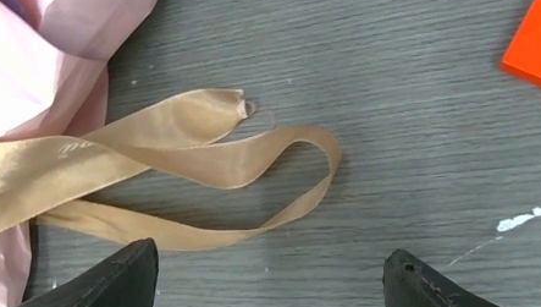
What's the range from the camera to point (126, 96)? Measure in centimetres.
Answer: Roughly 26 cm
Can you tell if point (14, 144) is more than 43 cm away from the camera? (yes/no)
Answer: No
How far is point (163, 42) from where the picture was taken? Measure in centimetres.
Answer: Roughly 26 cm
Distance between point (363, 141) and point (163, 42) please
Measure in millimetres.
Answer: Roughly 108 mm
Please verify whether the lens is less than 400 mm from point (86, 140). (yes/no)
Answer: Yes
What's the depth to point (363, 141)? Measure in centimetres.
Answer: Roughly 23 cm
